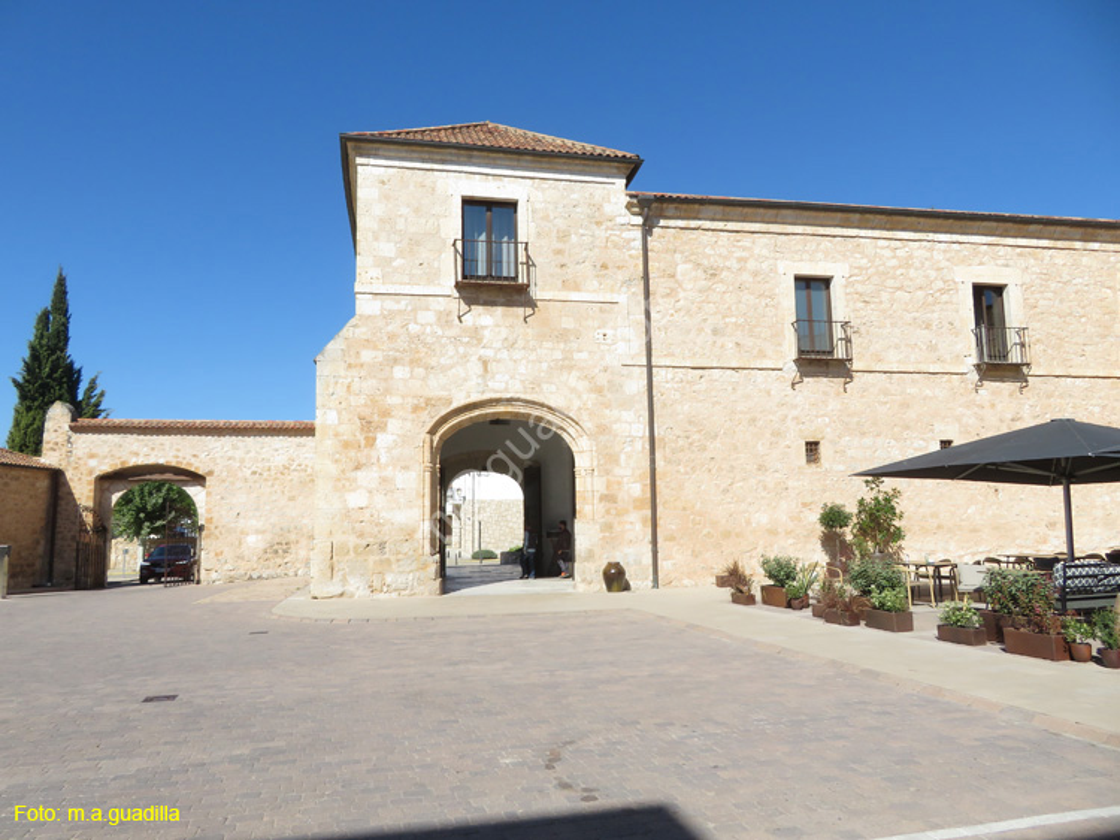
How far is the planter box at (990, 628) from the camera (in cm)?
785.2
